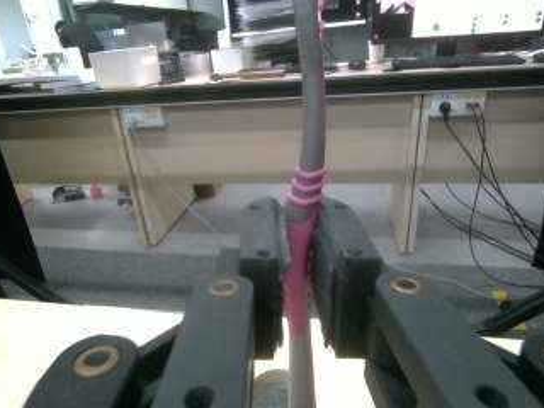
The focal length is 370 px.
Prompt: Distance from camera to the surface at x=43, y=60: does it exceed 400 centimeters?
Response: no

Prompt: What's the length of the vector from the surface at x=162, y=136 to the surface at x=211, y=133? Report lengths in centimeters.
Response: I get 21.6 centimeters.

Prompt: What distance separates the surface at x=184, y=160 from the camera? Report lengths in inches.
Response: It's about 62.1 inches away.

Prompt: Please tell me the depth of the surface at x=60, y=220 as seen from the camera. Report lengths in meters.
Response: I'd estimate 2.108 meters.

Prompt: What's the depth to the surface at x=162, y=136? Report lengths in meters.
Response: Looks like 1.538 meters.

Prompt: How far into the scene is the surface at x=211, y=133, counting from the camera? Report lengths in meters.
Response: Its depth is about 1.505 meters.

